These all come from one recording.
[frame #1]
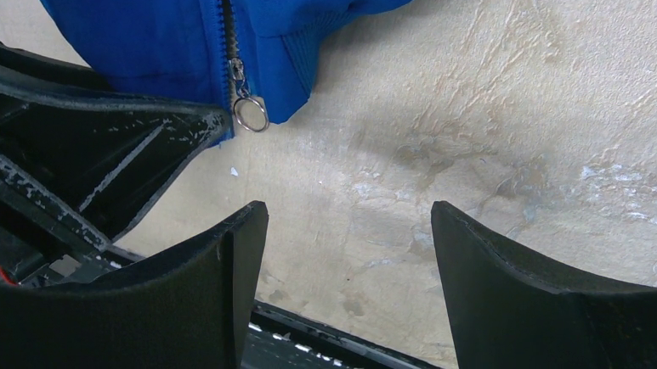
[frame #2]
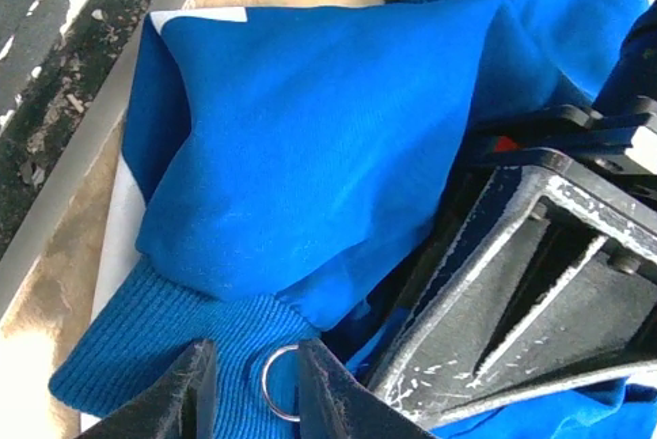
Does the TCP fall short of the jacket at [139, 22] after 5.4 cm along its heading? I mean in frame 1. Yes.
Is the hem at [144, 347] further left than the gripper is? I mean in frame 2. Yes.
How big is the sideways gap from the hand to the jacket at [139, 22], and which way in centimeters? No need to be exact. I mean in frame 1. Left by 9 cm.
